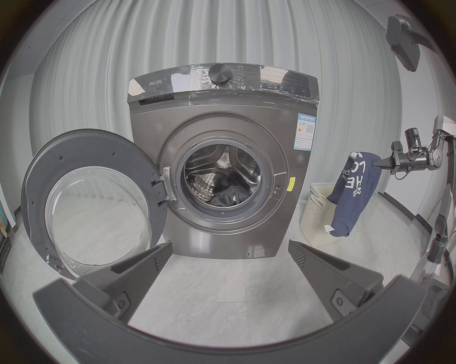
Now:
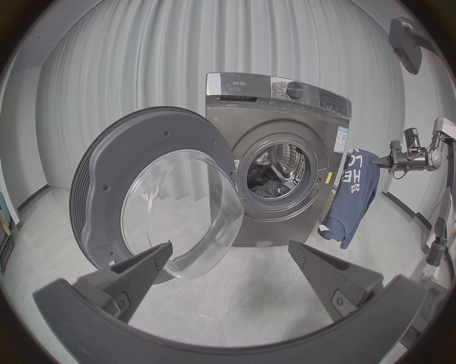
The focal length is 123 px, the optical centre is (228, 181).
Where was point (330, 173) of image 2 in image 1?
[293, 177]
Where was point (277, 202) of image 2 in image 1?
[231, 212]
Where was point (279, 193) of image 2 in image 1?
[235, 201]
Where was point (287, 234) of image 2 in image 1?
[248, 247]
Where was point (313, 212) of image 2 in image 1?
[277, 224]
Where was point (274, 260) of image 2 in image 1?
[234, 274]
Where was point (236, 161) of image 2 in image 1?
[167, 169]
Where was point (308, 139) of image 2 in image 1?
[252, 136]
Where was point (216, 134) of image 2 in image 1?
[117, 145]
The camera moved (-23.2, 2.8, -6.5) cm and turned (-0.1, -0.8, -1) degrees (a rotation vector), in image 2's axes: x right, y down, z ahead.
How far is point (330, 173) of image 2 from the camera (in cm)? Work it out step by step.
In image 1: (293, 177)
Lens distortion: too large to triangulate
Depth by eye ≈ 45.1 cm
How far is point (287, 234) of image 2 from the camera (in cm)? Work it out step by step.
In image 1: (248, 247)
Lens distortion: too large to triangulate
Depth by eye ≈ 61.4 cm
